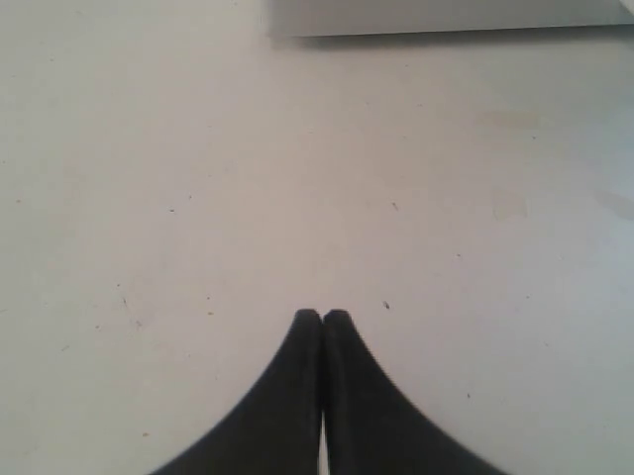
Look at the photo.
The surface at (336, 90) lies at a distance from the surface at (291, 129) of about 0.066 m.
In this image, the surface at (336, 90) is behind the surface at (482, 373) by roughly 0.177 m.
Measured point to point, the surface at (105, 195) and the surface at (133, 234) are 0.043 m apart.
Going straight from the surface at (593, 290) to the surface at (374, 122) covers 0.188 m.
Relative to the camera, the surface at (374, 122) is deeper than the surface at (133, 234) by 0.082 m.
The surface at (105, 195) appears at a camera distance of 0.316 m.
